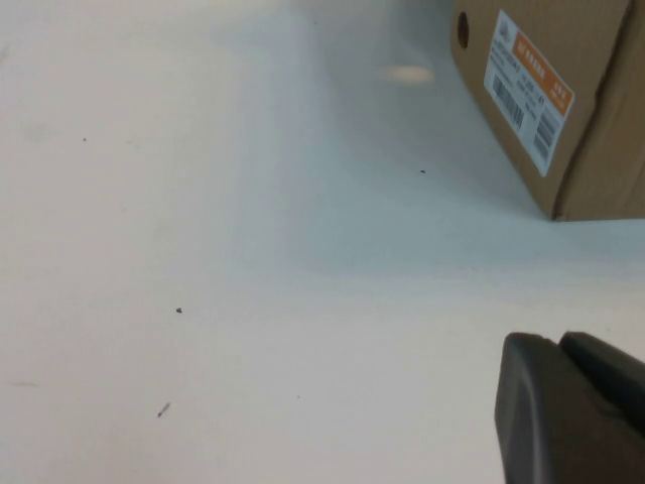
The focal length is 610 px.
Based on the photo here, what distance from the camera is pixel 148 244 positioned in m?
0.308

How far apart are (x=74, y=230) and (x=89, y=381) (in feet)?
0.318

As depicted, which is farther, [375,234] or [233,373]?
[375,234]

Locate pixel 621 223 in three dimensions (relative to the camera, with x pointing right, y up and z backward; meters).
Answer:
(0.165, 0.018, -0.337)

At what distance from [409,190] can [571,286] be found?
10.2 cm

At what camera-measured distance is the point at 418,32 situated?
0.510 meters

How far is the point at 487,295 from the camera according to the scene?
0.292 m

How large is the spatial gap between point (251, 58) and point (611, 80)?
0.885ft

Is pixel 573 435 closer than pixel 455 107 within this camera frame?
Yes

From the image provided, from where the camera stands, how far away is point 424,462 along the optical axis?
0.228 m

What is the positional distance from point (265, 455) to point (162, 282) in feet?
0.336

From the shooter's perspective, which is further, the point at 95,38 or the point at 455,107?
the point at 95,38

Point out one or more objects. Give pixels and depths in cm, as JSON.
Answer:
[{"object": "orange-and-white barcode label", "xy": [528, 85], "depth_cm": 34.3}]

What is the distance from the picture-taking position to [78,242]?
307 millimetres

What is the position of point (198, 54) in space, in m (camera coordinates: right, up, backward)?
(-0.091, 0.151, -0.463)

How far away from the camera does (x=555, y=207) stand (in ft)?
1.080

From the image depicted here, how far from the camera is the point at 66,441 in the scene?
0.228 metres

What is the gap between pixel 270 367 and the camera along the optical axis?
256mm
